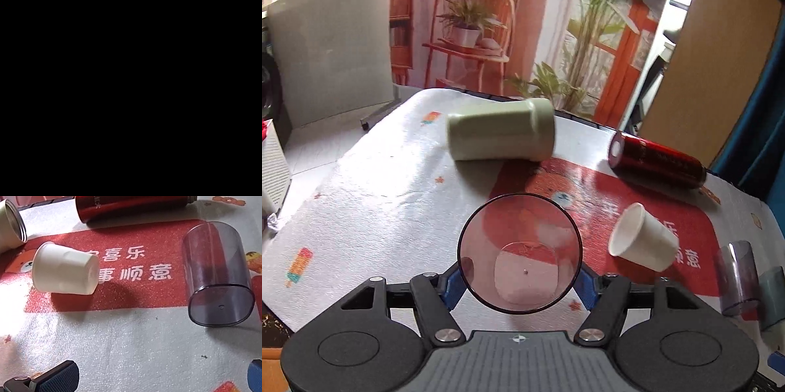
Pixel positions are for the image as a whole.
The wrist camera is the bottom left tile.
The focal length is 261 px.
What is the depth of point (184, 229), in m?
0.376
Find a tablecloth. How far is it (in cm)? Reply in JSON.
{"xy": [140, 353], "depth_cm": 24.4}
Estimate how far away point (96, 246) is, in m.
0.375
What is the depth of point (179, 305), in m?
0.278
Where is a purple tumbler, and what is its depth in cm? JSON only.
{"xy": [219, 283], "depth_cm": 21.1}
